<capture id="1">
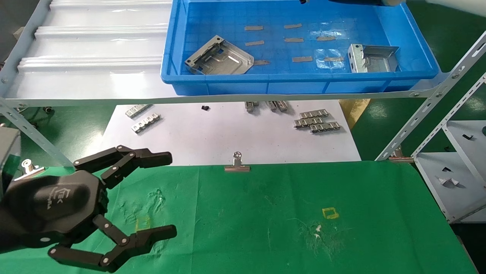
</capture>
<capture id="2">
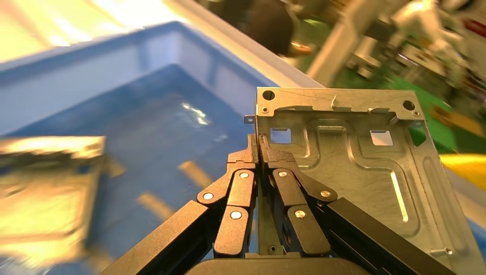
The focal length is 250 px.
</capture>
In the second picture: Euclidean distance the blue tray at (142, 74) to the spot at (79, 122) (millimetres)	112
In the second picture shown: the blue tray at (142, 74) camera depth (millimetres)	363
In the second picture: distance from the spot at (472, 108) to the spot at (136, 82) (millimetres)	3113
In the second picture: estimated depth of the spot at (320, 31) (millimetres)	2639
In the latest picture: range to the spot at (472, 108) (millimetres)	2381
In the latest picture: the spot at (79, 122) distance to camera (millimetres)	296
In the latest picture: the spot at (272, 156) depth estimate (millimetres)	131
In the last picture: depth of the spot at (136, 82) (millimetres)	353
